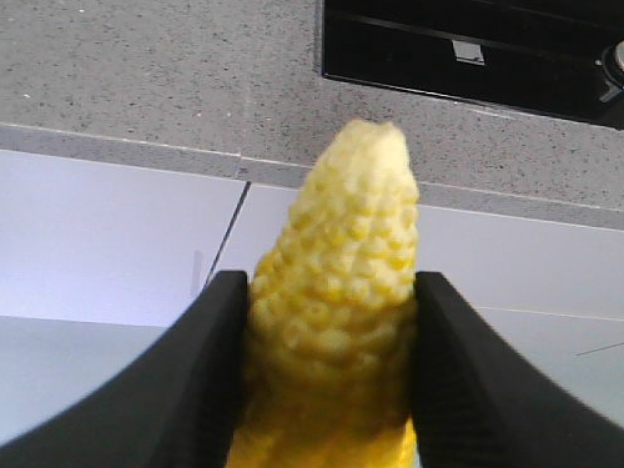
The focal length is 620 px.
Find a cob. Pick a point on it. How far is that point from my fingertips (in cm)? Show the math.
Where the fingertips would meet: pixel (332, 317), depth ≈ 12.0 cm
Cob: pixel (330, 328), depth ≈ 10.0 cm
Forward = object depth − fingertip depth = 10.0 − 12.0 = -2.0 cm
Right of the fingertips ≈ 0.0 cm
Down from the fingertips ≈ -0.3 cm
Distance = √(forward² + right² + down²) = √((-2.0)² + 0.0² + (-0.3)²) = 2.0 cm
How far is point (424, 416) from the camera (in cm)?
10.4
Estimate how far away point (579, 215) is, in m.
0.558
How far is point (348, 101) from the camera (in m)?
0.522
